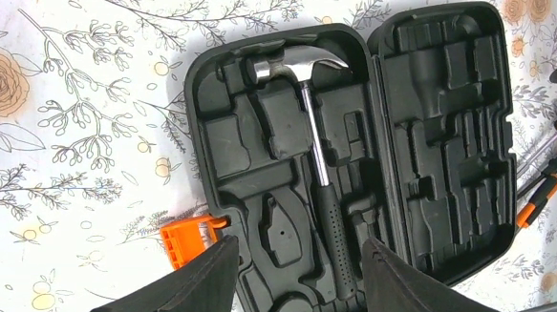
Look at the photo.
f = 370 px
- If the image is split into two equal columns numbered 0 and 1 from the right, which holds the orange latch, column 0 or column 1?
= column 1
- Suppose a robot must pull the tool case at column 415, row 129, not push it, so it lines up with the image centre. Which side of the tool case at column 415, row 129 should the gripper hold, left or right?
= left
